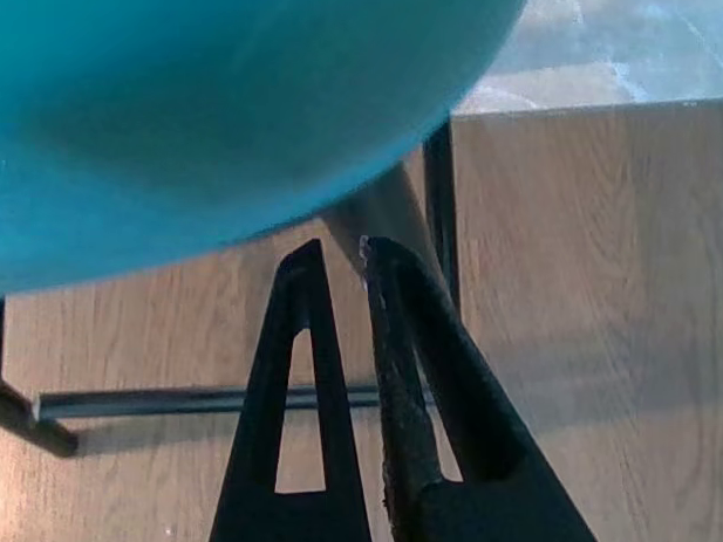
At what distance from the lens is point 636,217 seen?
29.31 inches

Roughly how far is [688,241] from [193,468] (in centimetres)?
51.3

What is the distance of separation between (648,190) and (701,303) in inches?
4.65

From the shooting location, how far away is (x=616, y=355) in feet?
2.33

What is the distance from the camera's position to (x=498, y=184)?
0.77 meters

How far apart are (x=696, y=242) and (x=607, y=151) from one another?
0.395ft

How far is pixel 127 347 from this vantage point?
29.94 inches

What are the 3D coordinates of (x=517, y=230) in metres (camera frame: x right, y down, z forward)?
(0.150, -0.040, 0.755)

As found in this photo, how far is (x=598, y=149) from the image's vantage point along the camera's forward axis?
0.77 meters

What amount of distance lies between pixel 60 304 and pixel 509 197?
475 mm

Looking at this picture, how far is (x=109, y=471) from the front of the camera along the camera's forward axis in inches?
28.62

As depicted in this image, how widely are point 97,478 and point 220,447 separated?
0.13 metres

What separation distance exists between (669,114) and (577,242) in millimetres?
160

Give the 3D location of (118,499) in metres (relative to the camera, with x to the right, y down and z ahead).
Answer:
(-0.237, 0.223, 0.718)

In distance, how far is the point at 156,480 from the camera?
0.72 metres

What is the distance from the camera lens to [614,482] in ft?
2.23

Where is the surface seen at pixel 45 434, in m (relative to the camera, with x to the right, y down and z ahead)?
(-0.281, 0.146, 0.650)

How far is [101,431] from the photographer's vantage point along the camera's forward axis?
0.74 m
